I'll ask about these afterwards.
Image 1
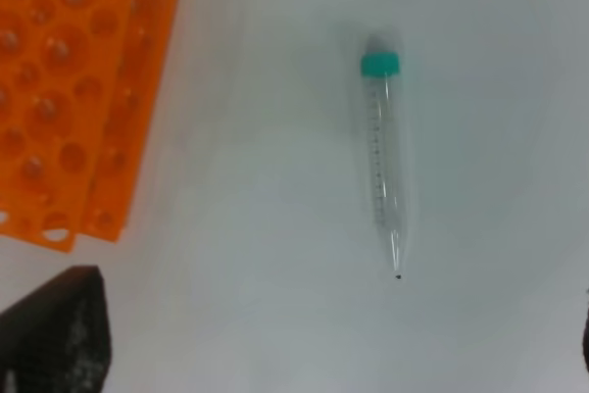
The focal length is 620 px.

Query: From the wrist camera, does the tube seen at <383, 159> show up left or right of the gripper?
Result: right
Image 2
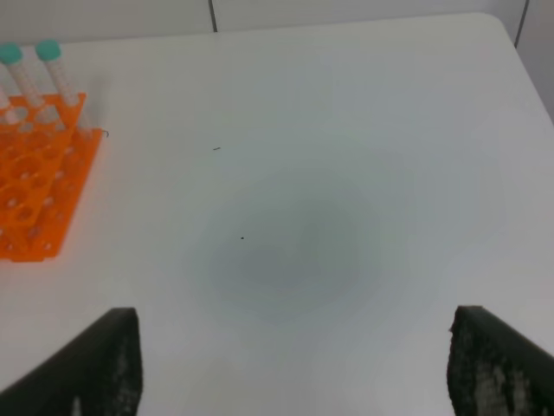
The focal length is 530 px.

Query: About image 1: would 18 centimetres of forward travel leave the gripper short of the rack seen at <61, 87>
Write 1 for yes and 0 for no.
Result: 1
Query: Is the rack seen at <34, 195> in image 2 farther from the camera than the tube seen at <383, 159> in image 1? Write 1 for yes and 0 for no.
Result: 1
